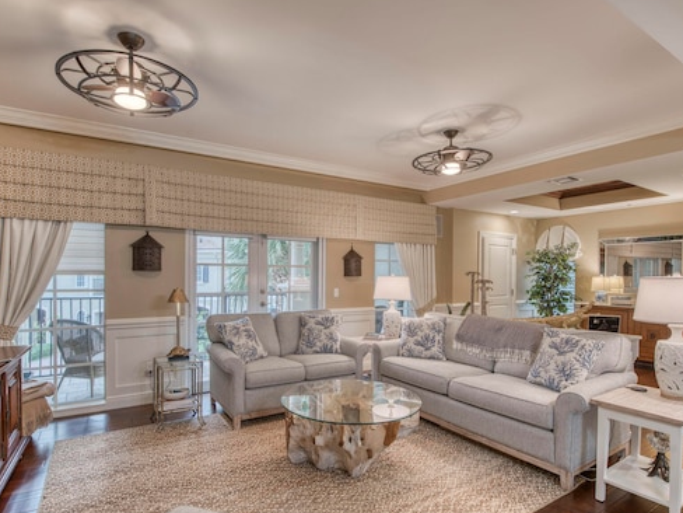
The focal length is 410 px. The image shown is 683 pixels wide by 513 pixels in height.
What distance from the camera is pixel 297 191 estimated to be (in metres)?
5.05

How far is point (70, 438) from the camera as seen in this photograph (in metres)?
3.19

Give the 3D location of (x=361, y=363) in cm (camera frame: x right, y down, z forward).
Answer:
(20, 111, 416)

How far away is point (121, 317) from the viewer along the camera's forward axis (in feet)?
13.0

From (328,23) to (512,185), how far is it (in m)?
3.51

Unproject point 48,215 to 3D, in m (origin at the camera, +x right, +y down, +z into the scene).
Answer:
(-2.64, -0.37, 3.57)

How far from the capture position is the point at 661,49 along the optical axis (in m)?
2.61

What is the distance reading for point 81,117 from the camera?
12.0ft

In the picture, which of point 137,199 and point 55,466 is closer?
point 55,466

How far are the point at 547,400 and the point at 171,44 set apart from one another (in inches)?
131

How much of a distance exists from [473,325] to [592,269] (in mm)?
4556

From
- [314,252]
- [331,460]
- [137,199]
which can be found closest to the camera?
[331,460]

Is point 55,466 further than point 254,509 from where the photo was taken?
Yes

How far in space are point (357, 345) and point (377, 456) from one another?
1494 millimetres

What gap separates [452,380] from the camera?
3.37 metres

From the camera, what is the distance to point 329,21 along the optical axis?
7.59ft

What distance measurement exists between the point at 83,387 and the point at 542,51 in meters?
4.73

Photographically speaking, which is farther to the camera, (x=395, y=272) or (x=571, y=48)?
(x=395, y=272)

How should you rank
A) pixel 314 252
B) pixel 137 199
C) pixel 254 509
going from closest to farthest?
1. pixel 254 509
2. pixel 137 199
3. pixel 314 252

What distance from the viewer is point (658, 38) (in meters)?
2.08

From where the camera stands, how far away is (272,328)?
4.28 metres

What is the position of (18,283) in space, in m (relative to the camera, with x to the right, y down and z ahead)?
(-2.83, 0.24, 3.44)

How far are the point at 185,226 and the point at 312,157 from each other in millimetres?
1733
